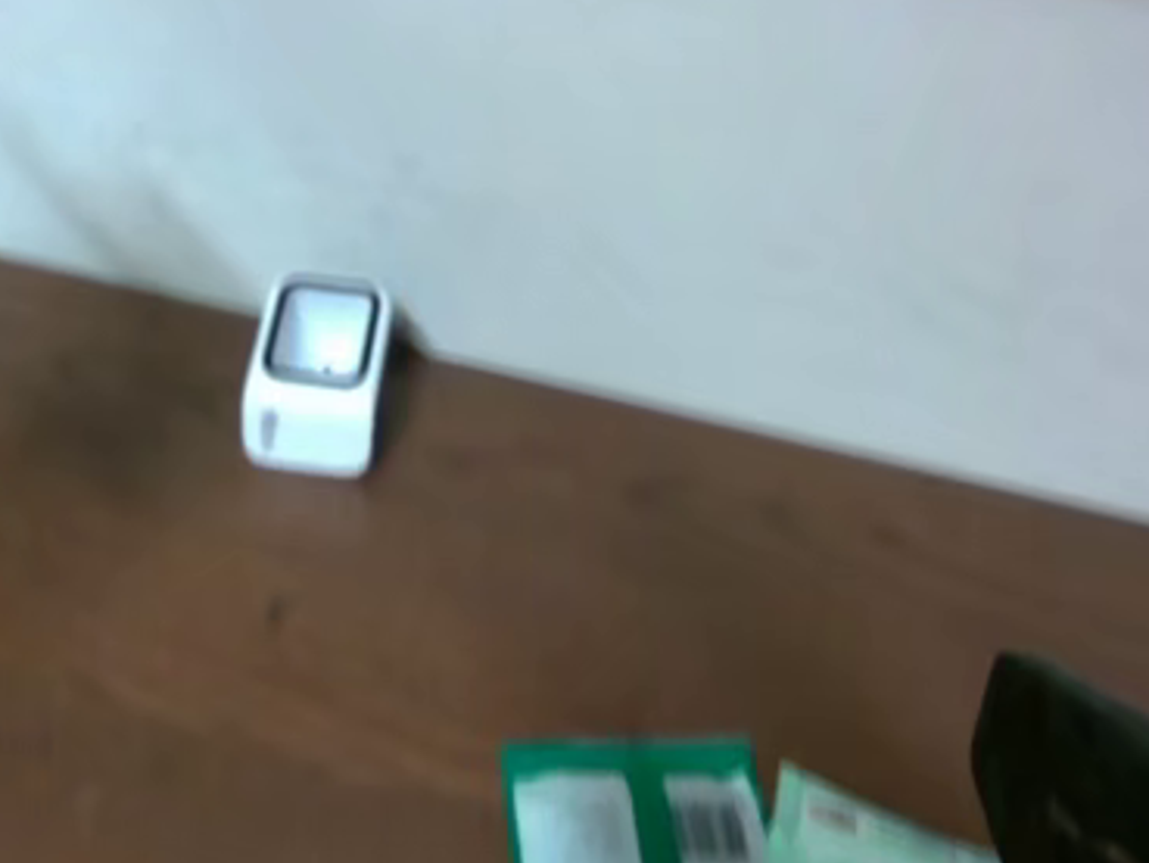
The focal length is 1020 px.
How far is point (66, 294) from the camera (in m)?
0.844
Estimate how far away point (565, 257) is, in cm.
72.5
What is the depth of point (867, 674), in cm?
61.3
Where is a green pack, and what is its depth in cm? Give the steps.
Pixel: (633, 814)
Edge pixels: (516, 845), (762, 841)
Size in the image = √((762 − 516)² + (845 − 841)²) = 246 px
True size ≈ 12.7 cm
Distance = focal length × true size / size in the image = 1020 × 12.7 / 246 = 52.7 cm
